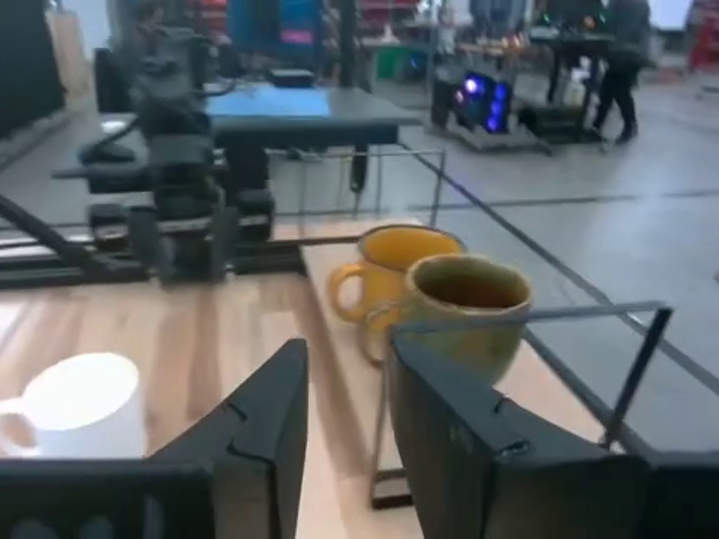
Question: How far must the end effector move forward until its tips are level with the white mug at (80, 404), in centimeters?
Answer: 22.1 centimeters

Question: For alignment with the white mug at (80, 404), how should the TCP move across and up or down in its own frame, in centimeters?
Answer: left by 18.2 centimeters; down by 17.4 centimeters

